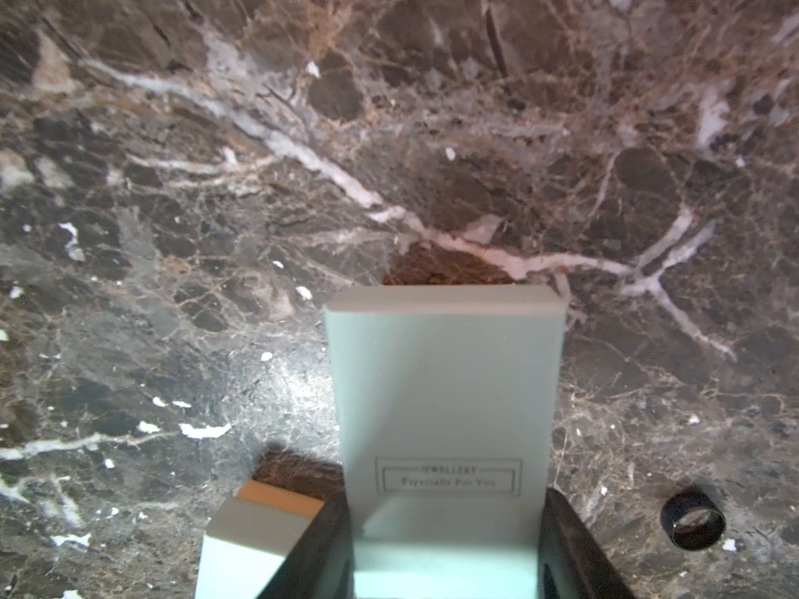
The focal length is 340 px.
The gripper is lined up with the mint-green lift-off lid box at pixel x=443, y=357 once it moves 0.0 cm right and 4.6 cm up.
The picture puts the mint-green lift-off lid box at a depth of 7.5 cm.
